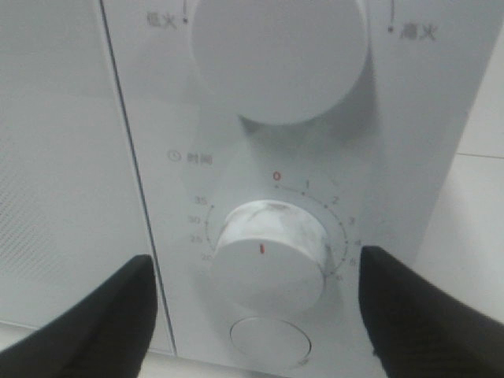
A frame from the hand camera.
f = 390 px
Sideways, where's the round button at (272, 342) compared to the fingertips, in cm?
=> Right 0.4 centimetres
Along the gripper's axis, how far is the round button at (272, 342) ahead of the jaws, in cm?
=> 3.6 centimetres
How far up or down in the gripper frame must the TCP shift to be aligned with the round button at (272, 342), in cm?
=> Down 4.7 centimetres
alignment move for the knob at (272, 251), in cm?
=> Right 0.1 centimetres / up 1.7 centimetres
